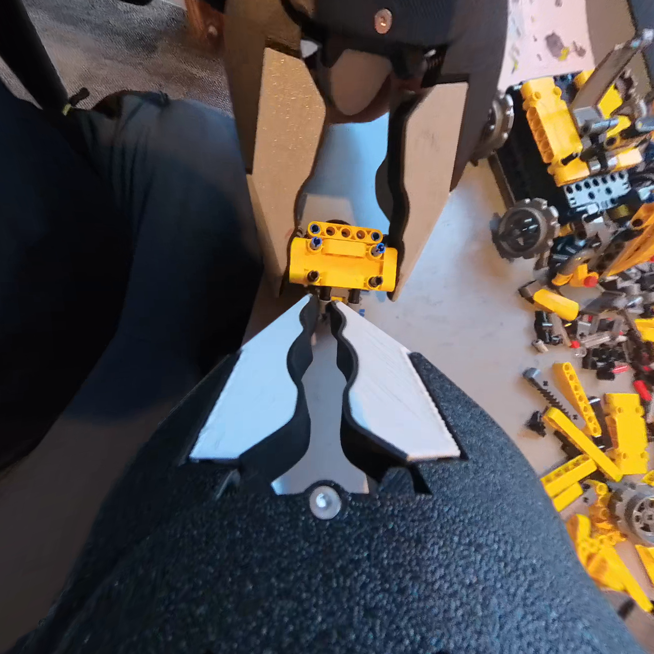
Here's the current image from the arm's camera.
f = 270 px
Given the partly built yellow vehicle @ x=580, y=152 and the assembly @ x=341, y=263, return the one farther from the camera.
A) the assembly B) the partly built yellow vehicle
B
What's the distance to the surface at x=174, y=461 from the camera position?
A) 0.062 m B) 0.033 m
A
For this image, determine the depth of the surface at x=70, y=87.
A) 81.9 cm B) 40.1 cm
A
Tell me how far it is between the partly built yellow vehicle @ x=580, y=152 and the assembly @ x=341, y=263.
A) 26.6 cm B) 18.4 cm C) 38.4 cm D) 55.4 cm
B
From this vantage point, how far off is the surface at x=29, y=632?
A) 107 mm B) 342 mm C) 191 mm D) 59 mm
C
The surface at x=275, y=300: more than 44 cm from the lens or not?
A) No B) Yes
A
